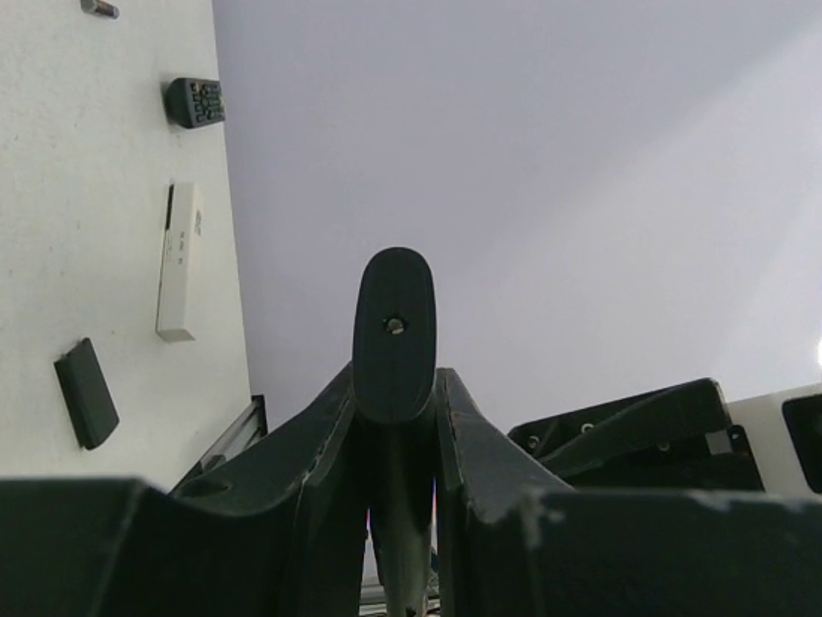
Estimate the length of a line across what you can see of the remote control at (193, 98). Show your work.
True size ≈ 5.0 cm
Edge pixels: (193, 78), (193, 128)
Apparent size = 128 - 78 = 50 px
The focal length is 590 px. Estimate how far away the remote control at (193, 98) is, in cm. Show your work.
Depth = focal length × true size / apparent size = 590 × 5.0 / 50 = 59.0 cm
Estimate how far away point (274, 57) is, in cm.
79.3
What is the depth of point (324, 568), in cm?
7.4
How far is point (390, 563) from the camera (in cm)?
13.6
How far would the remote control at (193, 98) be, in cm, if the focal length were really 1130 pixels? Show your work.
Depth = focal length × true size / apparent size = 1130 × 5.0 / 50 = 113.0 cm
